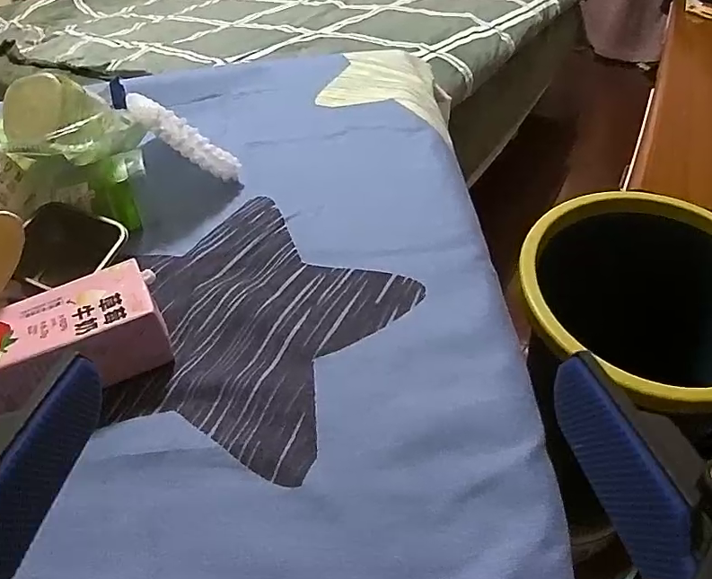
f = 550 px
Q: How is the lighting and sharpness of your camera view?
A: Dim indoor light, slightly soft and grainy
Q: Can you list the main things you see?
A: Pink carton, green items, fluffy white stick, dark tray, star-patterned cloth, yellow-rimmed bin, bed, wooden furniture
Q: depth of the spot located at 691,103
I need it in millimetres. Roughly is fine. Just the number.
A: 920
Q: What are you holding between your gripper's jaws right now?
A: Nothing; the jaws are open
Q: Is the spot located at 72,242 set back farther from the camera than the yellow-rimmed bin located at 660,292?
A: No.
Q: Which sits closer to the camera, the point at 483,434 or the point at 541,64, in this frame?
A: point at 483,434
